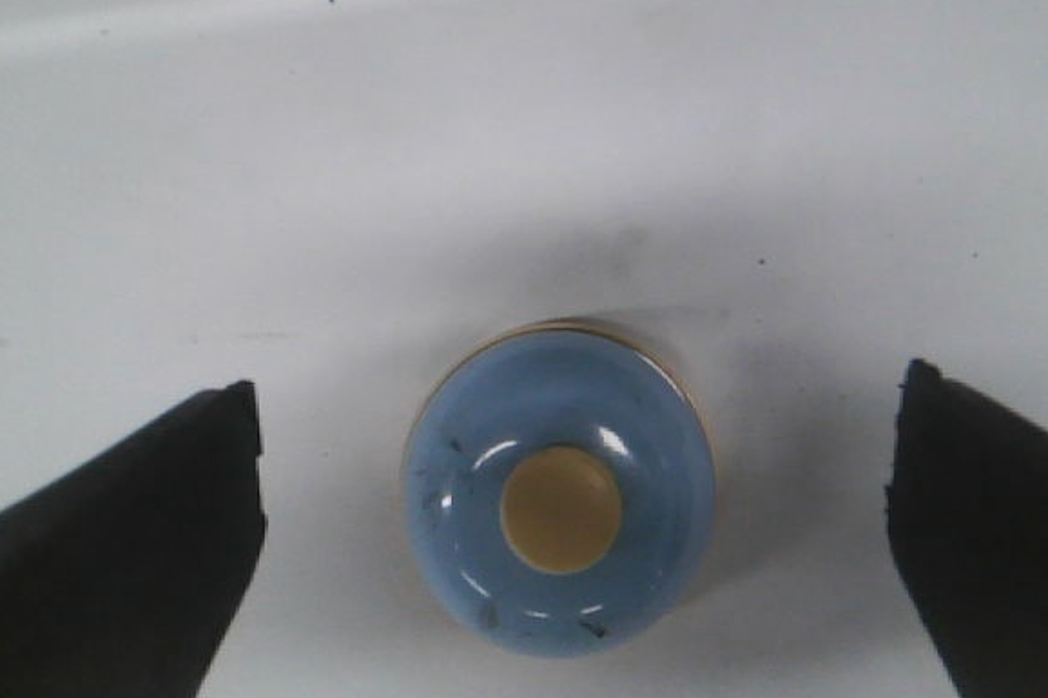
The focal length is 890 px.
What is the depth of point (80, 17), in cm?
20.6
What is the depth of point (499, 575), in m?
0.156
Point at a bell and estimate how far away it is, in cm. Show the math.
Pixel: (561, 492)
Edge pixels: (558, 323), (558, 655)
Span in pixels = 655 - 323 = 332 px
Real span ≈ 6.0 cm
Depth = focal length · real span / span in pixels = 890 · 6.0 / 332 = 16.1 cm
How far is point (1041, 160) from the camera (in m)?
0.206
